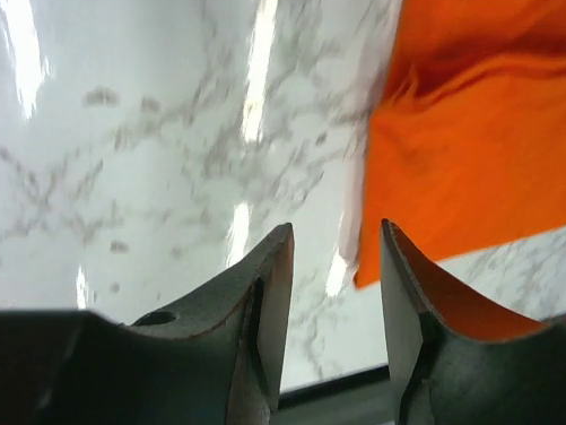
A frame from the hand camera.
### I need to line up with the orange cloth at (538, 2). How far sideways? Measure in m. A rough figure will do. Format: JSON Positive means right.
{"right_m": 0.11}

### Would moving the gripper 0.33 m in its pointing direction leave it still before the orange cloth at (538, 2)? Format: JSON
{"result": false}

